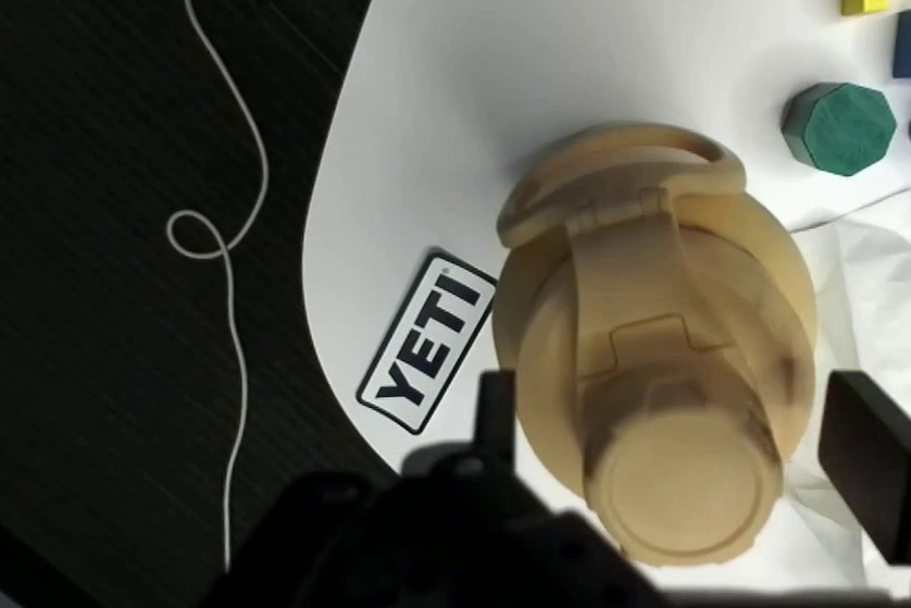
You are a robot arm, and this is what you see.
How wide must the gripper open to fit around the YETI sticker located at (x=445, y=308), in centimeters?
4.4
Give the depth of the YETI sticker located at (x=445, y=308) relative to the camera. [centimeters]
43.4
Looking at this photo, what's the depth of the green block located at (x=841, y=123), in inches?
13.7
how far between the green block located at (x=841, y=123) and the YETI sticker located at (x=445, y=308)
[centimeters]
21.5
